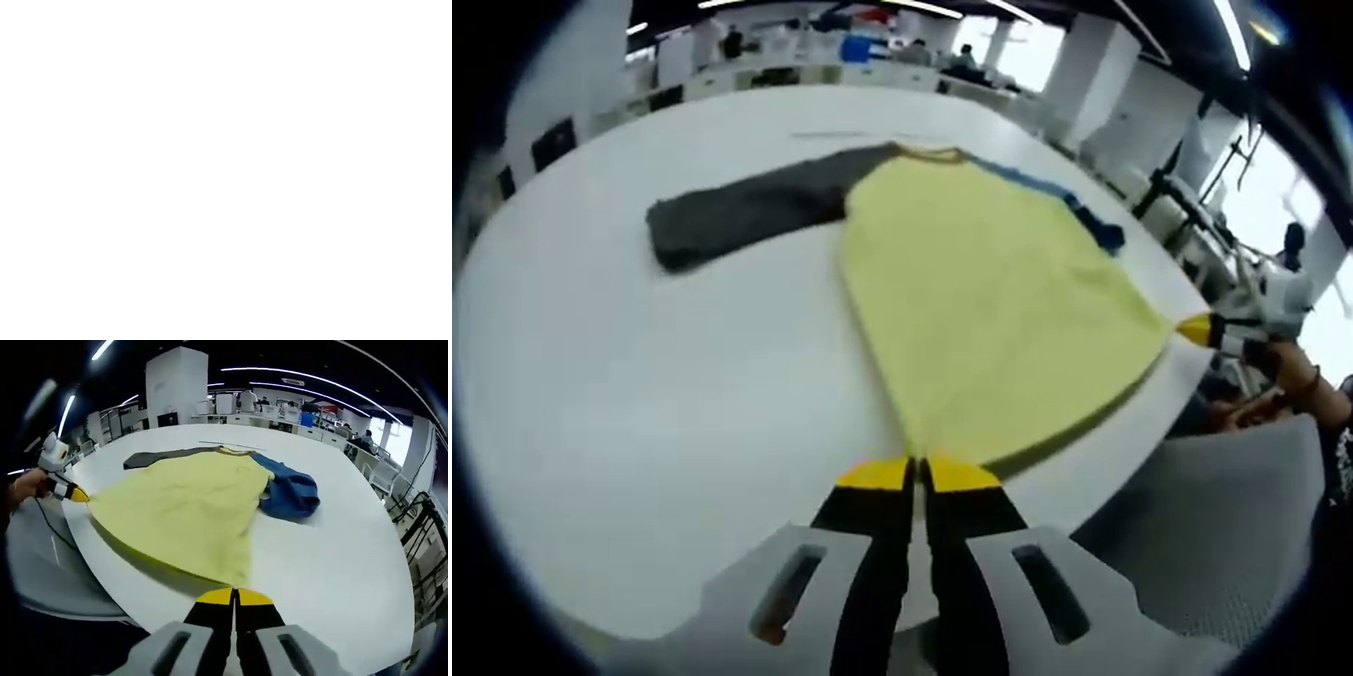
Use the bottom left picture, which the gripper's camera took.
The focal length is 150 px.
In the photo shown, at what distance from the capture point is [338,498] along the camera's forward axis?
0.275 metres

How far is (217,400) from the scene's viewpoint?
6.380 ft

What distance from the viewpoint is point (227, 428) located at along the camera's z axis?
2.593ft

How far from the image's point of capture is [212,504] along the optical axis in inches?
9.61

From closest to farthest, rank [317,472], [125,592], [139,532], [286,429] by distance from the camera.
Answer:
[125,592] < [139,532] < [317,472] < [286,429]

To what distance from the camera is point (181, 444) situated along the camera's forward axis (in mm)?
529

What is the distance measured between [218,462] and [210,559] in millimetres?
272

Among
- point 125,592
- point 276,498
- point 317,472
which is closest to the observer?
point 125,592

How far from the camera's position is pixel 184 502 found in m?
0.248

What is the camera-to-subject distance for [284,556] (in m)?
0.178

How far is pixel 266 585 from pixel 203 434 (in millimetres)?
732

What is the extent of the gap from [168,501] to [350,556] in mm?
324

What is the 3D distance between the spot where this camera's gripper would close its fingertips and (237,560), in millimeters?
44

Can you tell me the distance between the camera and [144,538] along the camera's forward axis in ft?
0.617

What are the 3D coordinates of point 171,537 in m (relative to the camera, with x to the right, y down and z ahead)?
(-0.085, 0.027, 0.193)

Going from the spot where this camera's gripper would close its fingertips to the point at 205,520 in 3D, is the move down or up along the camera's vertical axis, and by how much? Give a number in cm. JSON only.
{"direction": "up", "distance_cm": 5.3}

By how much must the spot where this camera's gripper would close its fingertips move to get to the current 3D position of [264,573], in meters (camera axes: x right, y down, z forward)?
(0.028, 0.009, 0.034)

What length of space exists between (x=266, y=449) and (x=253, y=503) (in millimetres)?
345

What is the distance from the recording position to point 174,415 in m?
2.124

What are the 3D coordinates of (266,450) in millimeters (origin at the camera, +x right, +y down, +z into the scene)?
(122, -239, 470)

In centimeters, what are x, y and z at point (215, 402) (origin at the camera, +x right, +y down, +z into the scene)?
(-29.1, -206.5, 200.6)

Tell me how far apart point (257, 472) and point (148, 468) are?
1.005ft

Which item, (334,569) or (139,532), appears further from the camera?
(139,532)

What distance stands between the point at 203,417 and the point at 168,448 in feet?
9.698

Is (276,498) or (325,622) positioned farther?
(276,498)

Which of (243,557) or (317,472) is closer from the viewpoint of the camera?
(243,557)

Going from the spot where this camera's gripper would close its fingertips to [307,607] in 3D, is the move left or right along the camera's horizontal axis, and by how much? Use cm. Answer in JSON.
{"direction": "right", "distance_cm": 7.4}
